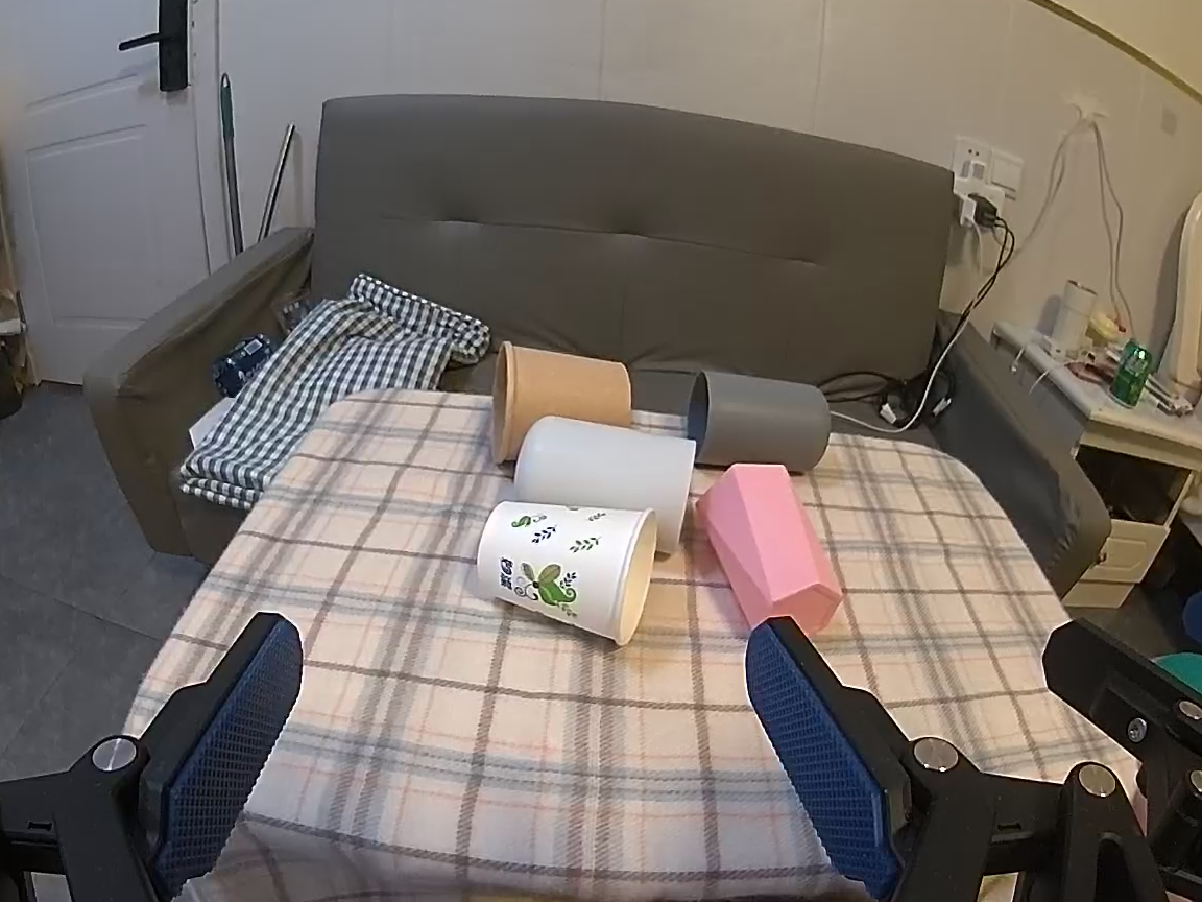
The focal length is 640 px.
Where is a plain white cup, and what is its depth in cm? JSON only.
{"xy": [607, 475], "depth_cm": 36.4}
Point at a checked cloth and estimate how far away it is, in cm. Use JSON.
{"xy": [338, 371], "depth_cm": 90.4}
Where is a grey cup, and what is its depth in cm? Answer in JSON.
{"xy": [759, 420], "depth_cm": 44.2}
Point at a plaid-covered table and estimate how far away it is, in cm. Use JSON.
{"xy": [503, 736], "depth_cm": 27.7}
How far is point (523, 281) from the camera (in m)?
1.081
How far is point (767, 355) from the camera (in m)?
1.050
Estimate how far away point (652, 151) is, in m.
0.966
